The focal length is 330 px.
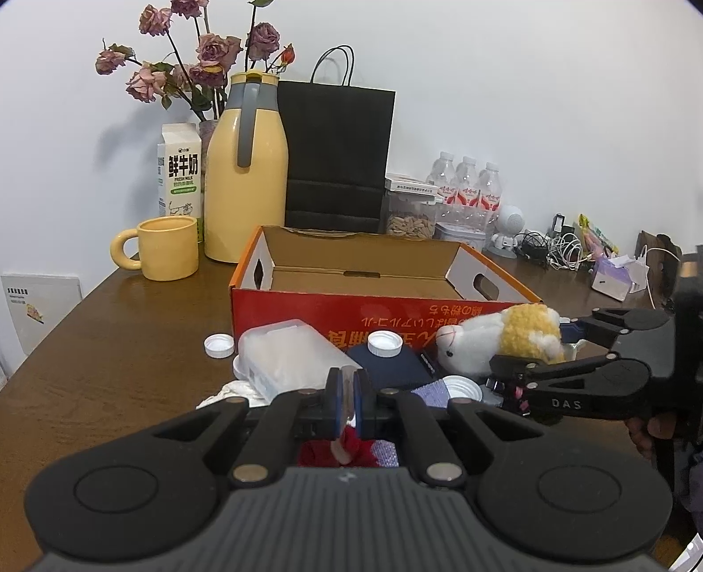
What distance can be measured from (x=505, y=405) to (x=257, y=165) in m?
0.44

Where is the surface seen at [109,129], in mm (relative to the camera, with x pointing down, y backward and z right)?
(-388, -579, -589)

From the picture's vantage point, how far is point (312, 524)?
0.04 m

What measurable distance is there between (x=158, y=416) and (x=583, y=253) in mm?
1013

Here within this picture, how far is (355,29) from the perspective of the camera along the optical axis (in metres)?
0.58

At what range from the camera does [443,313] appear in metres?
0.30

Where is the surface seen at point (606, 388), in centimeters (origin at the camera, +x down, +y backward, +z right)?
(6.0, -14.7, 15.2)

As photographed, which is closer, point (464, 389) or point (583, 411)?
point (583, 411)

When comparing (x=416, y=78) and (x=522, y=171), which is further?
(x=522, y=171)

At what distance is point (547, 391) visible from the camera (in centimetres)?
17.6

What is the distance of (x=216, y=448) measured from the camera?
0.218 ft

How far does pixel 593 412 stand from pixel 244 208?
485 millimetres

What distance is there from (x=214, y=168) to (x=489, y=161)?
64.1 cm

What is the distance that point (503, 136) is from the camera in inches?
28.22

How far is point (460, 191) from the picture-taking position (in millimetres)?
715

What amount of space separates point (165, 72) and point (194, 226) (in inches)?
11.71

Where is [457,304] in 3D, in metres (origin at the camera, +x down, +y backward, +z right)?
(0.017, -0.302, 0.100)

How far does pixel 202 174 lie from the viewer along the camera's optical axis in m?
0.55

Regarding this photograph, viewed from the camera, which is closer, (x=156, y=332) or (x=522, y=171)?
(x=156, y=332)

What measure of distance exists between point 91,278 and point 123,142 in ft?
1.28

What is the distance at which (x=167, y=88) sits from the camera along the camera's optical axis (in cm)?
44.9

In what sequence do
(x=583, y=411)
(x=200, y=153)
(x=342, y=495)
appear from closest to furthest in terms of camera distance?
(x=342, y=495), (x=583, y=411), (x=200, y=153)

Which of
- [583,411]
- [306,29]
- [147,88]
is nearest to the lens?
[583,411]
